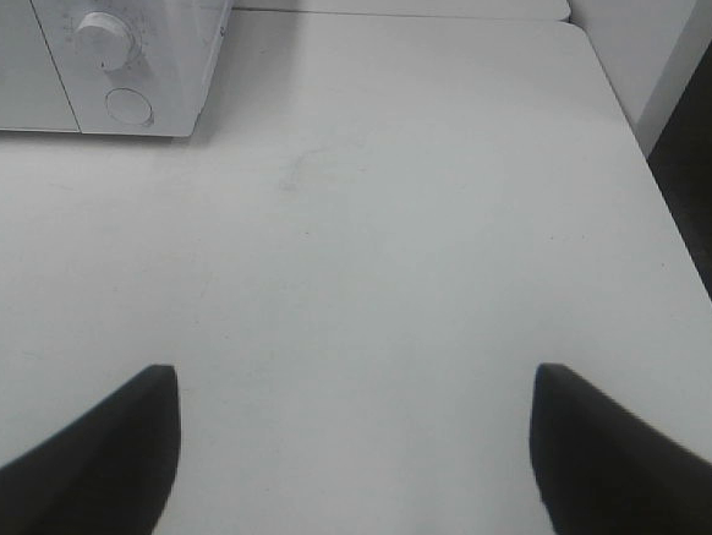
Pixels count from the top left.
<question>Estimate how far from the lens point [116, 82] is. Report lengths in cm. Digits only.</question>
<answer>47.0</answer>
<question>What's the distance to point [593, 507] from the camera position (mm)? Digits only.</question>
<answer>97</answer>
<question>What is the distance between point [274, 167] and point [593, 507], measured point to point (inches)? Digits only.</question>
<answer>17.6</answer>
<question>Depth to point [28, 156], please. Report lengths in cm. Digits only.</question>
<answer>51.3</answer>
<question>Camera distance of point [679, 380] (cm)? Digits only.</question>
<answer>39.9</answer>
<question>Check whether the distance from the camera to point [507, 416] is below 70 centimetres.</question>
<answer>yes</answer>
